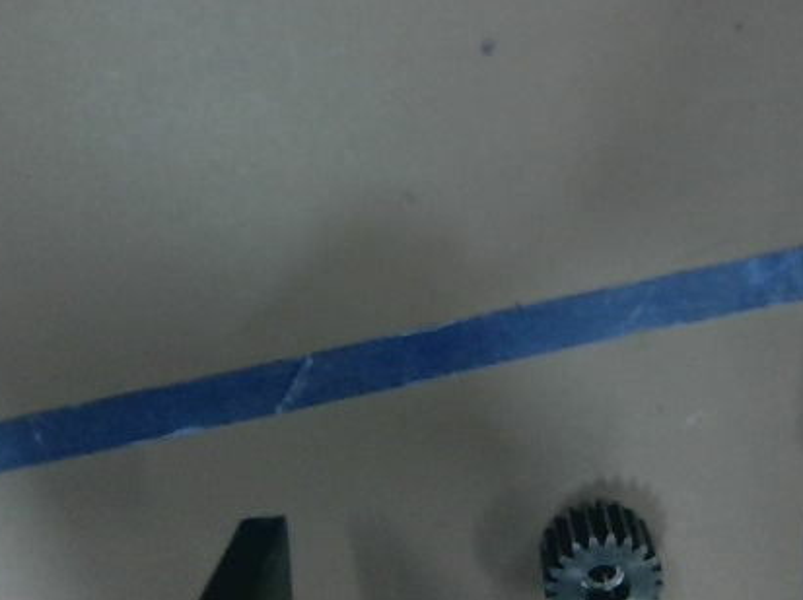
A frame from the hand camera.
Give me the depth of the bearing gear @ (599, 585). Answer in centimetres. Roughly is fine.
17 cm

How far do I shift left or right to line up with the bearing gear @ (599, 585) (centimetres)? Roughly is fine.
right by 1 cm

